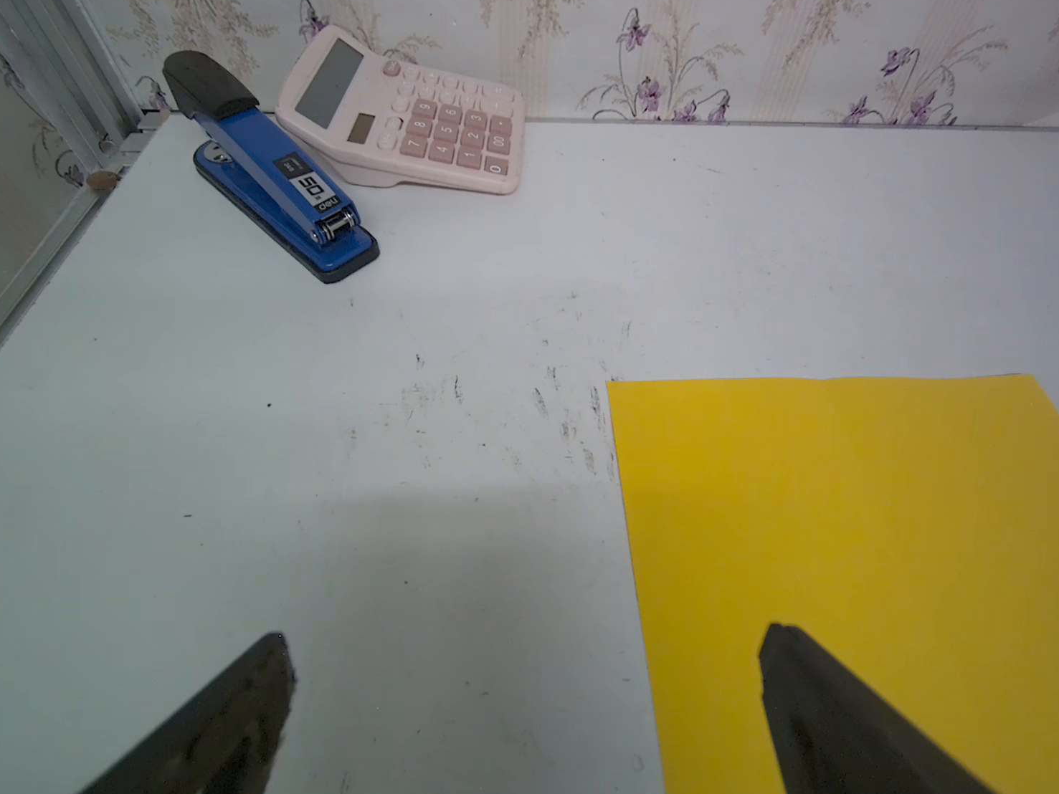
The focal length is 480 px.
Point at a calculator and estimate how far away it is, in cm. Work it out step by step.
Pixel: (396, 121)
Edges: (284, 84), (520, 166)
Size in pixels = √((520 − 284)² + (166 − 84)²) = 250 px
Physical size ≈ 14.7 cm
Depth = focal length × physical size ÷ size in pixels = 480 × 14.7 ÷ 250 = 28.2 cm
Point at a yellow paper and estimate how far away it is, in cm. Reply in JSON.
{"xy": [898, 515], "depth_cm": 19.6}
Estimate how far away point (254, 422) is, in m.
0.21
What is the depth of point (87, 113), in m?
0.34
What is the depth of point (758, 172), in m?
0.34
